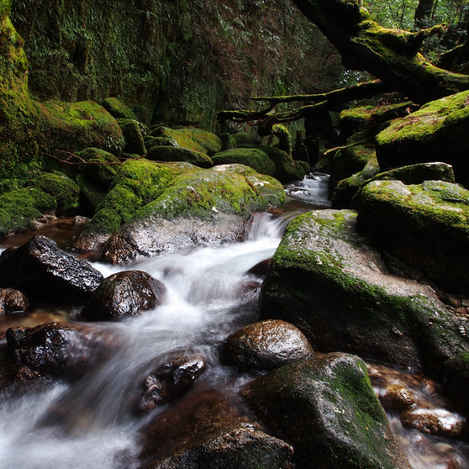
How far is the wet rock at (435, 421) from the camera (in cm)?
218.9
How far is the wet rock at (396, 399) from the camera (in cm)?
235.4
